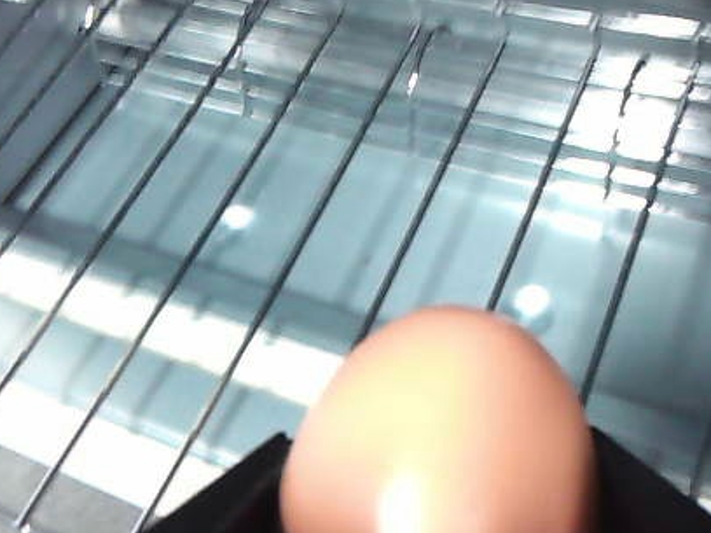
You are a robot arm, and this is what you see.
Input: Which is closest to the camera between the point at (x=566, y=117) and the egg located at (x=434, y=495)? Don't guess: give "n/a" if it isn't shown.
Output: the egg located at (x=434, y=495)
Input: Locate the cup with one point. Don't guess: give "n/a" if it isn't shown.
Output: n/a
